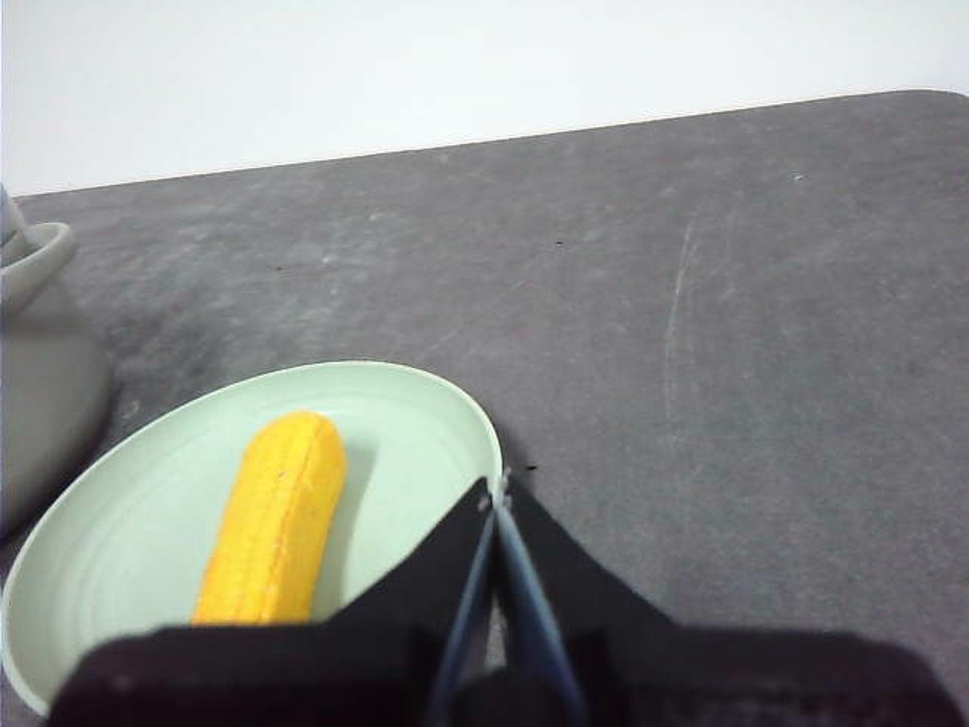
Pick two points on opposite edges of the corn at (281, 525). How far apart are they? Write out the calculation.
Physical size ≈ 3.9 cm
Endpoints: (225, 511), (326, 537)
Size in the image = sqrt((326 - 225)^2 + (537 - 511)^2) = 104 px
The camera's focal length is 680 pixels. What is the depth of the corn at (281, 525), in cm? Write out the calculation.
Distance = focal length * physical size / size in the image = 680 * 3.9 / 104 = 25.5 cm
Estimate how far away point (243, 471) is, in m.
0.278
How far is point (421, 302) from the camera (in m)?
0.460
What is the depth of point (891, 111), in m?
0.631
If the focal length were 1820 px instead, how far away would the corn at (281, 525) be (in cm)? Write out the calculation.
Distance = focal length * physical size / size in the image = 1820 * 3.9 / 104 = 68.2 cm
